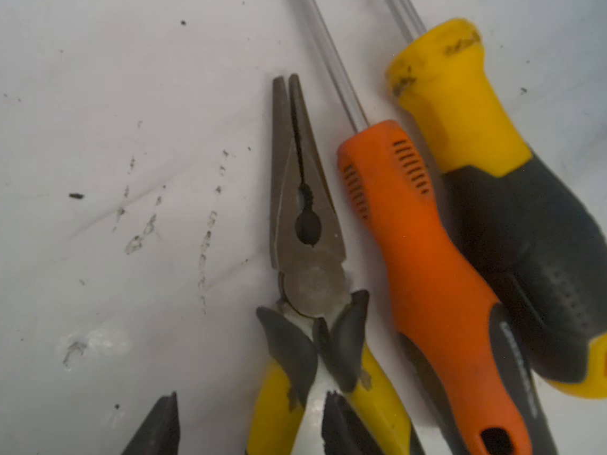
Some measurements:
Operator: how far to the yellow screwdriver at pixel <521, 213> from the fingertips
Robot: 0.089 m.
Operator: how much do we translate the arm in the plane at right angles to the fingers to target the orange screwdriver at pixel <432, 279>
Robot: Right: 0.050 m, then up: 0.030 m.
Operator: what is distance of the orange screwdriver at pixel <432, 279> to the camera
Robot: 0.097 m.
